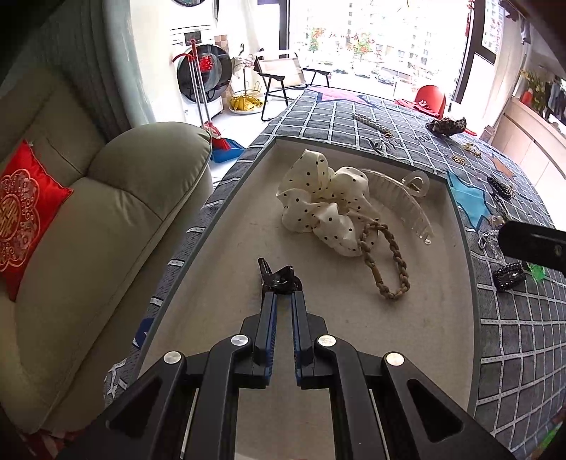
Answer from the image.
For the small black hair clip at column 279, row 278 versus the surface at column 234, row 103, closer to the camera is the small black hair clip at column 279, row 278.
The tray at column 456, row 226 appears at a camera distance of 16.5 cm.
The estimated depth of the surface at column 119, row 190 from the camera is 35.8 cm.
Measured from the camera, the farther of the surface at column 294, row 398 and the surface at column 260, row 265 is the surface at column 260, row 265.
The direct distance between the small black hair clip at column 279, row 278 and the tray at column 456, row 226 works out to 17.6 cm.
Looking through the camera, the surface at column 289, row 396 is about 11.4 cm away.
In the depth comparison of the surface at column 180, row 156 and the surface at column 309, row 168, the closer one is the surface at column 309, row 168.
